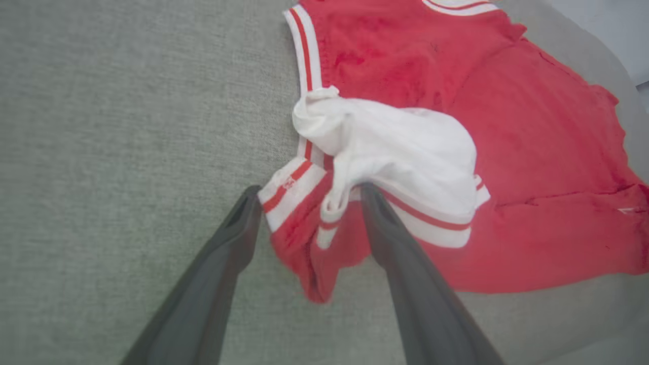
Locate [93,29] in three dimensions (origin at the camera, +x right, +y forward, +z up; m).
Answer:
(-0.118, 0.120, 0.074)

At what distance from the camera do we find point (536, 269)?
19.2cm

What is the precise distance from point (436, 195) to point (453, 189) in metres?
0.012

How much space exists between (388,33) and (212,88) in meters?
0.131

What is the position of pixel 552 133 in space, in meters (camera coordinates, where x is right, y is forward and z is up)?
(0.221, 0.230, 0.039)

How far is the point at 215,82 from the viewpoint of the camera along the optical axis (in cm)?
13.4

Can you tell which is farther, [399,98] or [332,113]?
[399,98]

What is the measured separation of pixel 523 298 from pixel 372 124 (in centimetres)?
19.4

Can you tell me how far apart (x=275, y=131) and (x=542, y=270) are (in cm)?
23.8

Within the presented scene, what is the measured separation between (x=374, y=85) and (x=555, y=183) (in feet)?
0.657

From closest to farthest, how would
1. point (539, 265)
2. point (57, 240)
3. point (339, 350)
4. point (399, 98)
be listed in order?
1. point (57, 240)
2. point (339, 350)
3. point (399, 98)
4. point (539, 265)

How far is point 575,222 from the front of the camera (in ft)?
0.707

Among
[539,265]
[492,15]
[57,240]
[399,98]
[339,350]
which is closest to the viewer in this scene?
[57,240]

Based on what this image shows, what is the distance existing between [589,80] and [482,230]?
0.309m

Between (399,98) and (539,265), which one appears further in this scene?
(539,265)

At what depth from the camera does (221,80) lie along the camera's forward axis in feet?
0.446

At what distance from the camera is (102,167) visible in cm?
10.8

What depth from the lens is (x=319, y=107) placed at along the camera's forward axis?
0.434 ft

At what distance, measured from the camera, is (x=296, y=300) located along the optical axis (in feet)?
0.427

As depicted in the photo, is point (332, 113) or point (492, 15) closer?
point (332, 113)

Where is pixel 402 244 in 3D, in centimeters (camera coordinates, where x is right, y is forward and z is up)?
(2.4, 7.4, -2.1)

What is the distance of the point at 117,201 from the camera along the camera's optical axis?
10.8cm

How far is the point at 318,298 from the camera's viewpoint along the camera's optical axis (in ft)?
0.404
